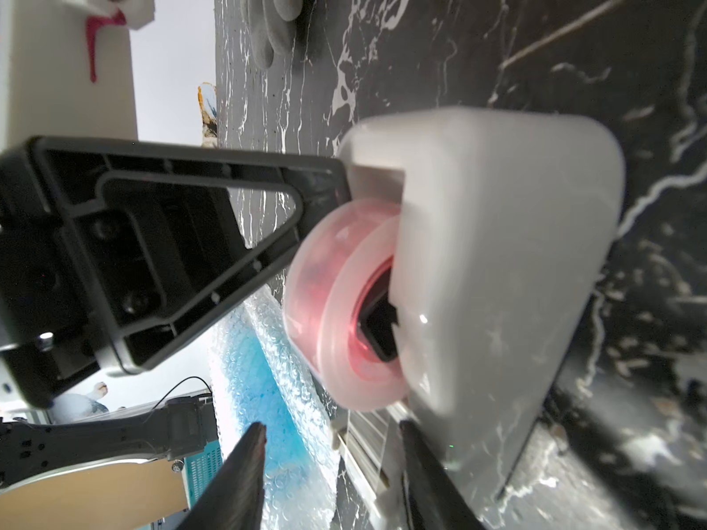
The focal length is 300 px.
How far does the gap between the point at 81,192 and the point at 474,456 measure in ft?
0.397

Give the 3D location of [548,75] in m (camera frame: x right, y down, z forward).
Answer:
(0.052, -0.047, 0.085)

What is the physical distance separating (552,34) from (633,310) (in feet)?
0.224

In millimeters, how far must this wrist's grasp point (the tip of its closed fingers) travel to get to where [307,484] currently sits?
148

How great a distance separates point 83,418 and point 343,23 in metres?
0.532

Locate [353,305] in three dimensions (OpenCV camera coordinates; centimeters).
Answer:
(0.0, 0.8, 6.5)

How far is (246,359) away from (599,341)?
273 millimetres

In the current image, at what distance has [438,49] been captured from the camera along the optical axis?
11.3 centimetres

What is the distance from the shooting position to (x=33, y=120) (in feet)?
0.261

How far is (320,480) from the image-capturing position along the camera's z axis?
0.674 ft

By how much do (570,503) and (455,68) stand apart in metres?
0.130

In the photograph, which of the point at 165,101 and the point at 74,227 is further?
the point at 165,101

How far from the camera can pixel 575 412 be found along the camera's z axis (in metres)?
0.084

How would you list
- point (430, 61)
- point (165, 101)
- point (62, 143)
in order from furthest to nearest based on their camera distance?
point (165, 101) > point (430, 61) > point (62, 143)

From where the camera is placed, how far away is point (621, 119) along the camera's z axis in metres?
0.073

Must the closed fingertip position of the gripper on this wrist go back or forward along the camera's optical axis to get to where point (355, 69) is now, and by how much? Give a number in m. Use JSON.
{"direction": "forward", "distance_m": 0.064}

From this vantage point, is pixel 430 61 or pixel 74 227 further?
pixel 430 61

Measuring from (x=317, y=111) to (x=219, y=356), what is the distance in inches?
9.56

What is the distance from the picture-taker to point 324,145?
0.192 meters

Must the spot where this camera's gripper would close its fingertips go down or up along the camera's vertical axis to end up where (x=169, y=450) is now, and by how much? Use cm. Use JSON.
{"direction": "down", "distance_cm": 21.8}

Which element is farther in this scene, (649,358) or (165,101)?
(165,101)

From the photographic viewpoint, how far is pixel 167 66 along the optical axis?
52.3 cm

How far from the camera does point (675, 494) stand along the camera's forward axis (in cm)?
6.9

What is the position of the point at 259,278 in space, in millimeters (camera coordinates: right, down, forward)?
(-26, 3, 80)

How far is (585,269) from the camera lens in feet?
0.244

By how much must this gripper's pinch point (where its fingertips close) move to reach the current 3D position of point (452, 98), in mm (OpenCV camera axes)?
(42, -107, 16)

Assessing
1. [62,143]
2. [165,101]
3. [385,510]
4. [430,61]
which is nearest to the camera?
[62,143]
